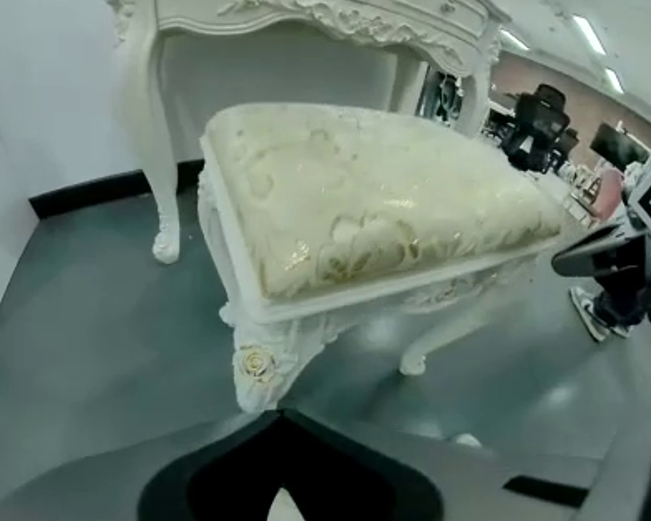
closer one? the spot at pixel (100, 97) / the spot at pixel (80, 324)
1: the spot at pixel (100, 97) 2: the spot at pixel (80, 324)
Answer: 2: the spot at pixel (80, 324)
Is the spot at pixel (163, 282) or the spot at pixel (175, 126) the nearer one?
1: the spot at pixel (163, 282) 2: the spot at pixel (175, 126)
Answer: 1: the spot at pixel (163, 282)
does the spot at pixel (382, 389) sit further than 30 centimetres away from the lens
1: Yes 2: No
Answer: 1: Yes
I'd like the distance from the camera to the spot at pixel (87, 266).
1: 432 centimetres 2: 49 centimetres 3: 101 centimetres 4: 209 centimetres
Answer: 2: 49 centimetres
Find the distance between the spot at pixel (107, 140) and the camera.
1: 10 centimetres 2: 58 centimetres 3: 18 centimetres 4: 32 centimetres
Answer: 2: 58 centimetres
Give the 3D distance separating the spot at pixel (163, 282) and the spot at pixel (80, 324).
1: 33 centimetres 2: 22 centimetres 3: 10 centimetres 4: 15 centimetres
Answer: 2: 22 centimetres
